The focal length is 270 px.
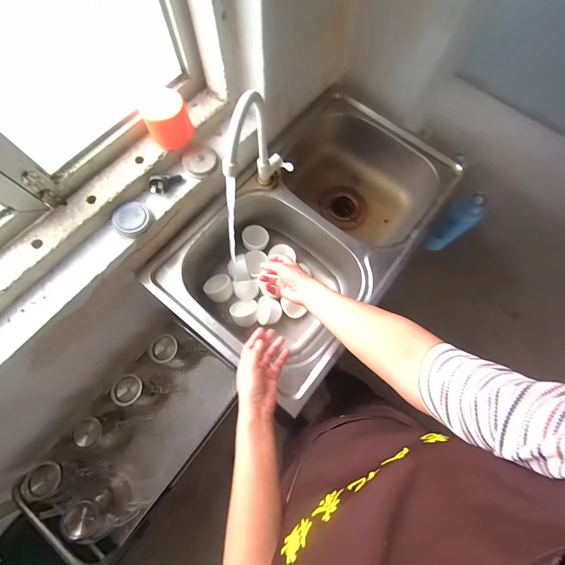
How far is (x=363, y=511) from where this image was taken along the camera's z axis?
23.4 cm

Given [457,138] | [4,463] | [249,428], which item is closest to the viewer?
[249,428]

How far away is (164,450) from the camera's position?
826 millimetres

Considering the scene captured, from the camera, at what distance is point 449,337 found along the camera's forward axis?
147.8 cm

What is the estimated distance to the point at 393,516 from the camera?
0.209m

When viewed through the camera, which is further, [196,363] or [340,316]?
[196,363]

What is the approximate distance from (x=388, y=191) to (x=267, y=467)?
85.4 cm

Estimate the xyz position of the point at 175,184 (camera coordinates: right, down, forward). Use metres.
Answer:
(-0.241, -0.221, 0.606)

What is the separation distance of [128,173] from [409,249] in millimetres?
678

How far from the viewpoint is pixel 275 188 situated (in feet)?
2.396

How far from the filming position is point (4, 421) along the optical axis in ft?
2.019

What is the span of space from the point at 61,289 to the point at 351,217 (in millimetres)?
802

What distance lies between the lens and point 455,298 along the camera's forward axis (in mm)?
1444

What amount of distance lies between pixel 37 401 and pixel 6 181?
52.8 cm

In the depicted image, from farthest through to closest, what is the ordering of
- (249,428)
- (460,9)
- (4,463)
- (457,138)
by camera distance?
(457,138), (4,463), (460,9), (249,428)

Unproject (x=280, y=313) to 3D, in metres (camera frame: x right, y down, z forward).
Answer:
(-0.005, 0.087, 0.747)

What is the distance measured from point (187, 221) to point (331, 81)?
600 mm

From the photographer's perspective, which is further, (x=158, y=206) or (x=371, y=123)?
(x=371, y=123)

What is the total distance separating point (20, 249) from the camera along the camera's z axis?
0.519 metres

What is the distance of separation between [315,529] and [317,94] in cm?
99.3

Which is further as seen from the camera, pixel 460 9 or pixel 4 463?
pixel 4 463

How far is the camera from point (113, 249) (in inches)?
22.15

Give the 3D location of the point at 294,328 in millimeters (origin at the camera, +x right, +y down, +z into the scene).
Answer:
(34, 133, 783)
